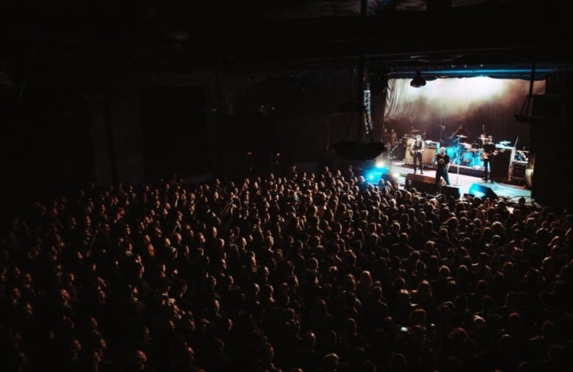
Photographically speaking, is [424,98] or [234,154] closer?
[234,154]

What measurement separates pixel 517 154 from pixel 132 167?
1268cm

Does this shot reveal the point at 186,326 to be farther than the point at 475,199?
No

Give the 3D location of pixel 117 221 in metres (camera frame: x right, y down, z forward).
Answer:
(-2.99, 0.63, 7.56)

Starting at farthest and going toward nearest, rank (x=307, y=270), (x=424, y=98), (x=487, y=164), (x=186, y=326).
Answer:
1. (x=424, y=98)
2. (x=487, y=164)
3. (x=307, y=270)
4. (x=186, y=326)

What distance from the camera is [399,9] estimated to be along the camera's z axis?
6.45m

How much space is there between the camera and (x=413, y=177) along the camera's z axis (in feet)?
41.5

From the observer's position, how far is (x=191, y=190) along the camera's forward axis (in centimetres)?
1037

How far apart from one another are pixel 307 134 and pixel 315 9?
8.13 m

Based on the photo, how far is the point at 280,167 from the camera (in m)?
14.4

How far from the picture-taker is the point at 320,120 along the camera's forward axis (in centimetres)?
1452

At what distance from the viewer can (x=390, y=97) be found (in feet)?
61.4

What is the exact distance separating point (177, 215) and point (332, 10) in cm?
441

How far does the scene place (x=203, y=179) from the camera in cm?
1462

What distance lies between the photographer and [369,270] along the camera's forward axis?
5992 millimetres

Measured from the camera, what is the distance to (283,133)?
14.3 m

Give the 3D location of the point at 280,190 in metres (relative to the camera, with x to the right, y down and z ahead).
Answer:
(-0.14, 0.11, 9.67)

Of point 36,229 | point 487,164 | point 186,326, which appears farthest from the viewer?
point 487,164

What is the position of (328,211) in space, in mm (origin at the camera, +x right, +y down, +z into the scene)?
(766, 467, 7895)

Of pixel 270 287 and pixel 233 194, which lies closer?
pixel 270 287

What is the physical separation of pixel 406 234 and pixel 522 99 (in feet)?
38.9

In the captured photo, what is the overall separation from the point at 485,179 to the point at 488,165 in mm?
920

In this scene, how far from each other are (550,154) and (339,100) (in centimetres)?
640
